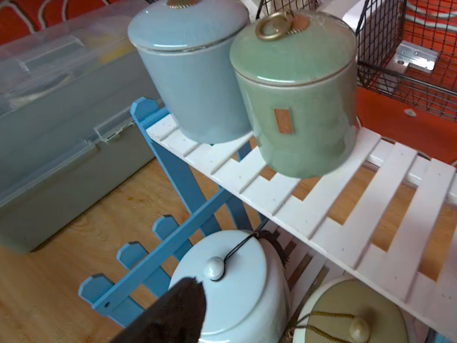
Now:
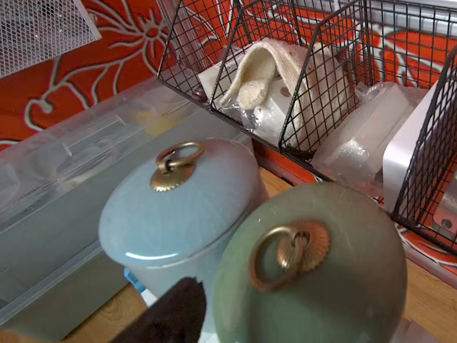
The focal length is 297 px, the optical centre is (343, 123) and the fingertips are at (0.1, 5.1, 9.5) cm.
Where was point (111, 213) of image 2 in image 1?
[139, 21]
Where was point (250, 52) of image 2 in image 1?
out of view
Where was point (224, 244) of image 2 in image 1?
[227, 45]
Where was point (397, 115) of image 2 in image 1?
[351, 5]
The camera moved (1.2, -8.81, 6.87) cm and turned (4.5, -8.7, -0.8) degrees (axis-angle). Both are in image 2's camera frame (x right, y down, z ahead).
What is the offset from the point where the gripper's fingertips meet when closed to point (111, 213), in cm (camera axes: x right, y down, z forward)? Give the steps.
Match in image 1: (139, 21)
Lens distortion: small, but non-square pixels can throw off triangulation
Depth by eye ≈ 15.0 cm
Right of the camera ≈ -11.7 cm
Down from the camera ≈ 4.2 cm
From the fingertips = (right, down, depth) - fingertips = (-11.7, 4.2, 15.0) - (0.1, 5.1, 9.5) = (-11.8, -0.9, 5.5) cm
If I closed now, would that point be between the fingertips? no
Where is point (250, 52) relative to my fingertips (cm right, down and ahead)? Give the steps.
Match in image 1: out of view, so can't triangulate
Depth by eye ≈ 27.6 cm
Right of the camera ≈ -8.6 cm
Down from the camera ≈ -6.1 cm
From the fingertips = (right, down, depth) - fingertips = (-8.6, -6.1, 27.6) - (0.1, 5.1, 9.5) = (-8.7, -11.2, 18.1) cm
If I closed now, would that point be between the fingertips? no
